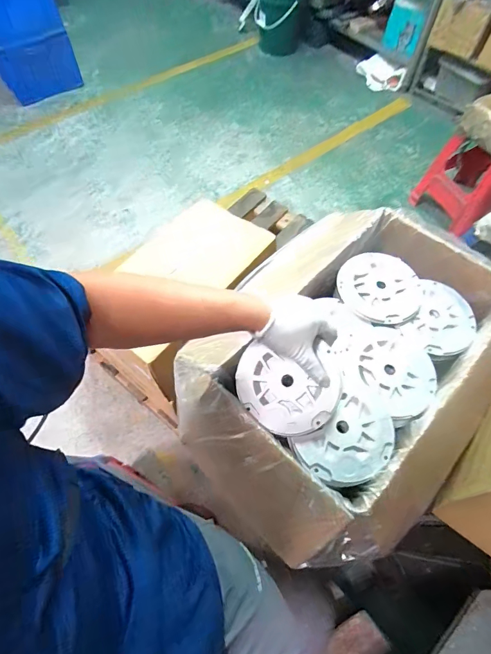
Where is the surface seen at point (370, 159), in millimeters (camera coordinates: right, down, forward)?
(621, -835, 1802)

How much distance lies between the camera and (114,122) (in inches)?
77.40

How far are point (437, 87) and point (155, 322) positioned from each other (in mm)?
2283

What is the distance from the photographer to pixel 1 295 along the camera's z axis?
231mm

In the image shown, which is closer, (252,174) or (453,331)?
(453,331)

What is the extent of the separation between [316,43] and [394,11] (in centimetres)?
43.1

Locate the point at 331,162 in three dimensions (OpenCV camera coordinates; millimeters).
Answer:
(430, -818, 1807)

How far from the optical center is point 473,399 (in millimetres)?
553

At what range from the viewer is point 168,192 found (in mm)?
1718

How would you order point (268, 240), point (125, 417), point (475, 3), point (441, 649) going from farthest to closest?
point (475, 3)
point (125, 417)
point (268, 240)
point (441, 649)

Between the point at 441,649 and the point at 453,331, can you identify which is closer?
the point at 441,649

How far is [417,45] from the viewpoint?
1878 millimetres

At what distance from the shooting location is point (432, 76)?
6.343ft

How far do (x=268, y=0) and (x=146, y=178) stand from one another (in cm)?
127.2

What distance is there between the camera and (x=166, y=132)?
1.938 meters

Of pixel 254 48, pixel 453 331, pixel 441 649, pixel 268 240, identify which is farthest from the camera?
pixel 254 48

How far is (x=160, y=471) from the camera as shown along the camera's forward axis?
1.200 meters

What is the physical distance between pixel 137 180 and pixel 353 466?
1.725 meters

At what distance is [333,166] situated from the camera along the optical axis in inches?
70.99

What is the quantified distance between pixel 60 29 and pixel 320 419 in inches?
104.31

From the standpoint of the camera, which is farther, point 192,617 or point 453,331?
point 453,331

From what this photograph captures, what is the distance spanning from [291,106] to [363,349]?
1945 millimetres

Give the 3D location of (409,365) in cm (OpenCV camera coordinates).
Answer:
(24.4, 5.7, 53.9)
